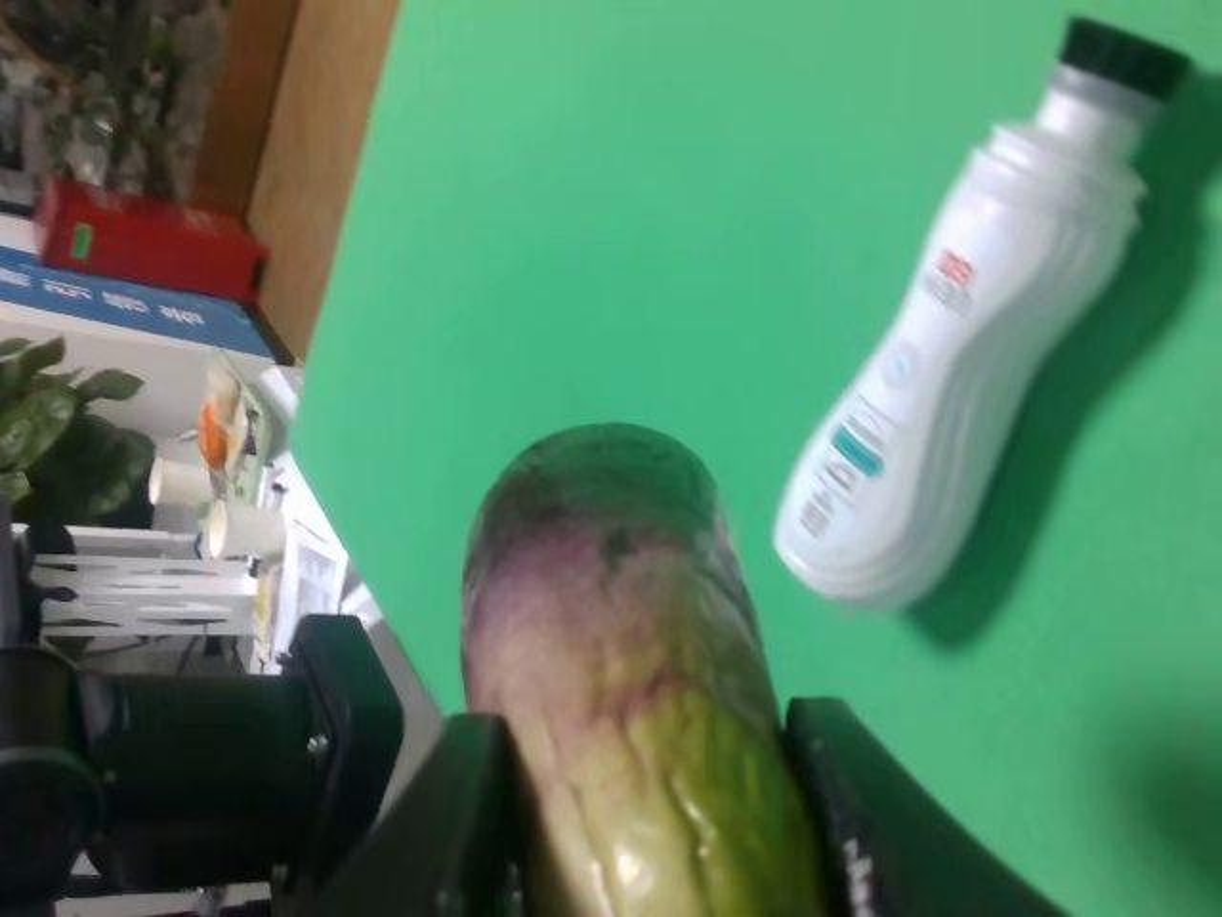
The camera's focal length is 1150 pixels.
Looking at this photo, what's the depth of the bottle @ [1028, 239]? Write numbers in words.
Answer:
Twenty-five centimetres.
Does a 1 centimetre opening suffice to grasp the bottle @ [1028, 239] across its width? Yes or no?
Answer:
No.
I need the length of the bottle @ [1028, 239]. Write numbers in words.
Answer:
Fourteen centimetres.
